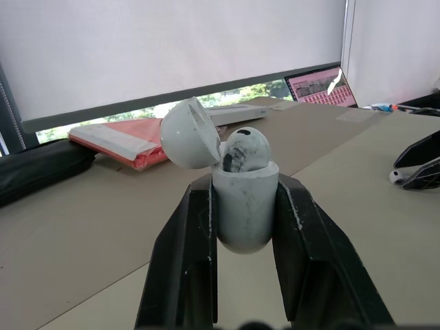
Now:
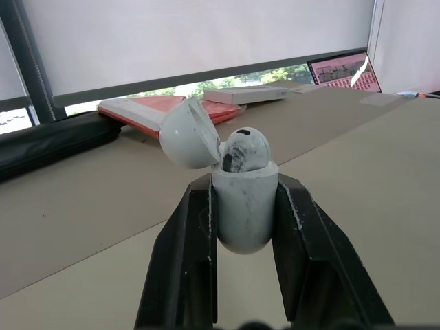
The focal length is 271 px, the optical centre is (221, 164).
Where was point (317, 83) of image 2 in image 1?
[296, 98]
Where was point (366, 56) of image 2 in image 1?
[340, 70]
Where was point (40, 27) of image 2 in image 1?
[6, 50]
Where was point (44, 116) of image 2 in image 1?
[12, 144]
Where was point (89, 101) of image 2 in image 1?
[63, 125]
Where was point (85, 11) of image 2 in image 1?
[55, 32]
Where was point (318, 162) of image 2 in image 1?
hidden
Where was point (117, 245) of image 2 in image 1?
[87, 300]
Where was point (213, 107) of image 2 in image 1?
hidden
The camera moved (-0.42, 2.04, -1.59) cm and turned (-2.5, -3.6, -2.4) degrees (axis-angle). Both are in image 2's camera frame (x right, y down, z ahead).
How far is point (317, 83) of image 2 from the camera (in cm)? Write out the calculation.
Same point in image 1: (296, 98)
Lens distortion: small
Corrected for the turn = (296, 98) rotated by (2.5, 3.6, 2.4) degrees = (319, 88)
Parallax in y = 88 - 83 = 5 px, too small to triangulate
Estimated depth ≈ 97.2 cm
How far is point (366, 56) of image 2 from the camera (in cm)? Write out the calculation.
Same point in image 1: (340, 70)
Lens distortion: small
Corrected for the turn = (340, 70) rotated by (2.5, 3.6, 2.4) degrees = (367, 59)
Parallax in y = 59 - 56 = 3 px, too small to triangulate
Estimated depth ≈ 112.8 cm
